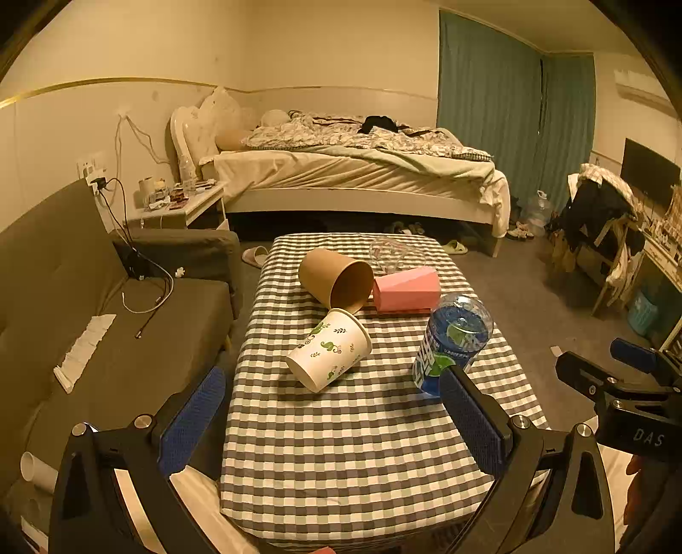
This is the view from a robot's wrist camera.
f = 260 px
Does the photo show a pink rectangular box? Return a boolean. Answer: true
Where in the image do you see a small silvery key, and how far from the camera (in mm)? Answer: This image doesn't seem to have a small silvery key in it.
Which of the surface at (320, 107) or the surface at (410, 478) is the shorter distance from the camera? Reply in plain English. Answer: The surface at (410, 478).
How long would a straight line from the surface at (145, 308) to the desk at pixel (362, 448) be? Reply in plain English. Answer: About 763 millimetres, straight-line.
Work out how far the surface at (218, 127) is from the camera's viewpoint. Reply in plain English. Answer: I'd say 1491 millimetres.
